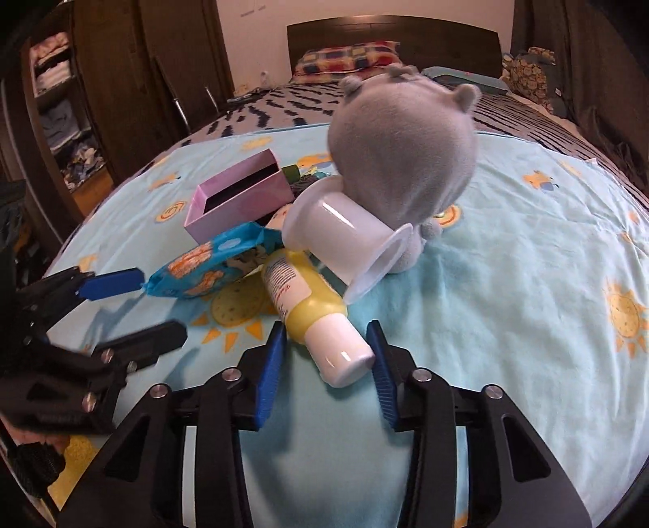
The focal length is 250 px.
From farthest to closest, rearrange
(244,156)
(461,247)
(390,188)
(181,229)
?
(244,156), (181,229), (461,247), (390,188)

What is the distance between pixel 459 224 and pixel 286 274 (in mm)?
133

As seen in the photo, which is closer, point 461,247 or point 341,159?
point 341,159

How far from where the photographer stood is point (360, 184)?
4.18 inches

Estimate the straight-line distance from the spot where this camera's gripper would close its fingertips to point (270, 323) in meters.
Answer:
0.032

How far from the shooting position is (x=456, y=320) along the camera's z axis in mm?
116

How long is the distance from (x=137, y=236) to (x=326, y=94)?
2.993ft

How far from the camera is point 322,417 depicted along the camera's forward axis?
0.313ft

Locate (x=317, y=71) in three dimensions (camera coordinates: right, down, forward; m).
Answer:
(-0.032, -1.092, 1.079)

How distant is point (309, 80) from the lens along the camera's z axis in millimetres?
1100

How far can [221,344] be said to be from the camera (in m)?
0.130

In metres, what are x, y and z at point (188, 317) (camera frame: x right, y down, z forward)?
(-0.090, 0.033, 0.146)

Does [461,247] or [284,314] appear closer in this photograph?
[284,314]

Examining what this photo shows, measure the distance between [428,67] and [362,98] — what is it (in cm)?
167.6

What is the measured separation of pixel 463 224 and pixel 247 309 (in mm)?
163

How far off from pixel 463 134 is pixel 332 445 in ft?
0.468

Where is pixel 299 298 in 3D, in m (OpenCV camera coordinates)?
(-0.011, 0.014, 0.110)

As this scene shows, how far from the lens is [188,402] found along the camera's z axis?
6.3 cm

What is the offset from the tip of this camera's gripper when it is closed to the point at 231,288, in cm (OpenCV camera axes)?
(-6.3, -2.3, 3.1)

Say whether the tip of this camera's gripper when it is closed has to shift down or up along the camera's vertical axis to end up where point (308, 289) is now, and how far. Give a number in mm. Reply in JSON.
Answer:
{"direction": "up", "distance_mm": 27}

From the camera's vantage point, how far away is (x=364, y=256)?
10.0 cm

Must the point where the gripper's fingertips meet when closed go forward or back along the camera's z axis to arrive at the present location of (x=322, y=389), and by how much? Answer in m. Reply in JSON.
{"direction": "back", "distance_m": 0.024}

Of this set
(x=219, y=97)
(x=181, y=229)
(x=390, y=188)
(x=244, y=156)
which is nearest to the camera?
(x=390, y=188)

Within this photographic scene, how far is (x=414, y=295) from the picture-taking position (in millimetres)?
134

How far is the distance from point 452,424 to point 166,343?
12.8 centimetres

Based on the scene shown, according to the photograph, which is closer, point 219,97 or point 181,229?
point 181,229

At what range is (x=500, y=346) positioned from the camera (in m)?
0.098
